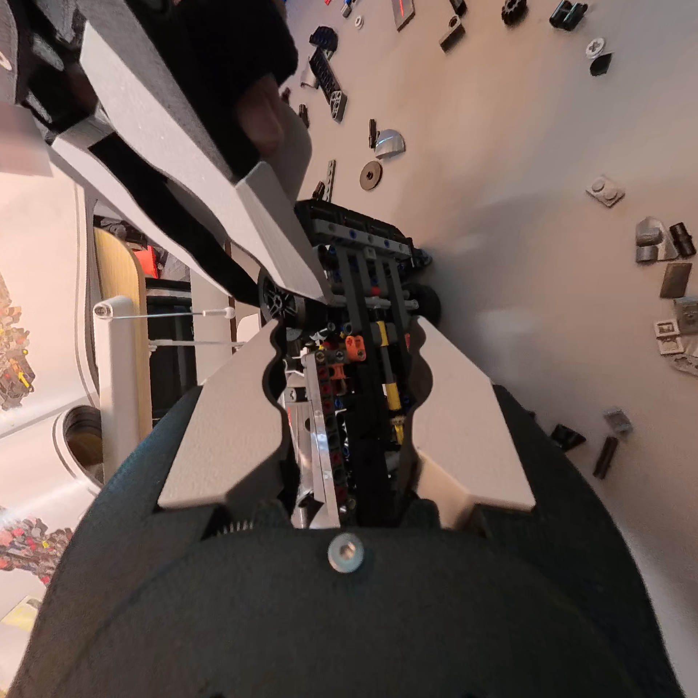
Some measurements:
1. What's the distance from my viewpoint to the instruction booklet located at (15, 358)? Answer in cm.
21.9 centimetres.
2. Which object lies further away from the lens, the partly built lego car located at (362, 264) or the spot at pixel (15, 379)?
The spot at pixel (15, 379).
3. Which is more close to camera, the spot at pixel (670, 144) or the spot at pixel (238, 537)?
The spot at pixel (238, 537).
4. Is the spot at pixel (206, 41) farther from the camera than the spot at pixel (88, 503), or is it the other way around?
The spot at pixel (88, 503).
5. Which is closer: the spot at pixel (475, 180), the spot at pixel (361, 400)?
The spot at pixel (361, 400).
